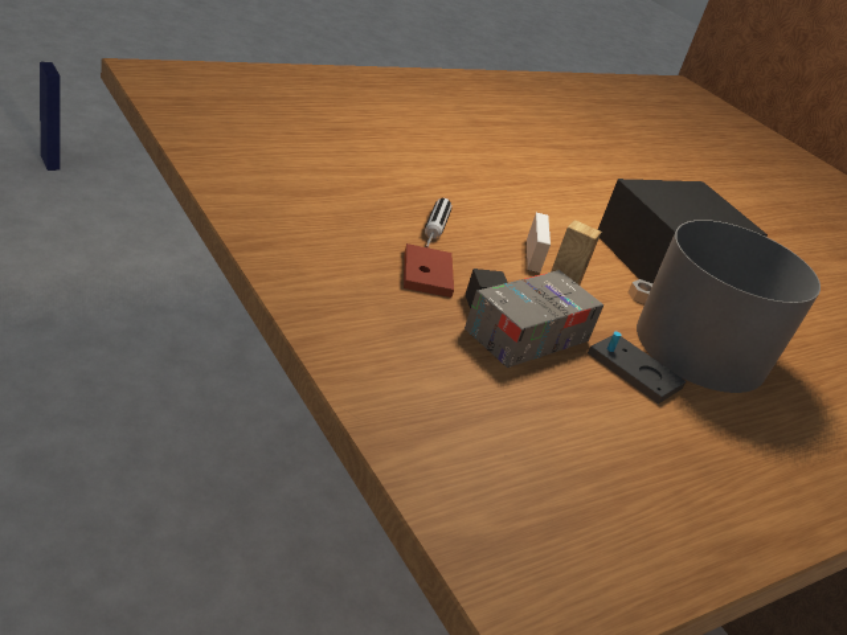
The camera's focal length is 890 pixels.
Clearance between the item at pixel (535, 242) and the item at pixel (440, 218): 0.091m
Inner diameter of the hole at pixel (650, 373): 0.023m
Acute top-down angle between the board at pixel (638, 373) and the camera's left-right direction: 45 degrees
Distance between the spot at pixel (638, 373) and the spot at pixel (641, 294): 0.150m
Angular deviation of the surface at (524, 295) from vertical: 90 degrees
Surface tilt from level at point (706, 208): 0 degrees
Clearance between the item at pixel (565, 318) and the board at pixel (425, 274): 0.046m
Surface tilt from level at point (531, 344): 90 degrees
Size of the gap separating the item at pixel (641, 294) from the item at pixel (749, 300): 0.009m
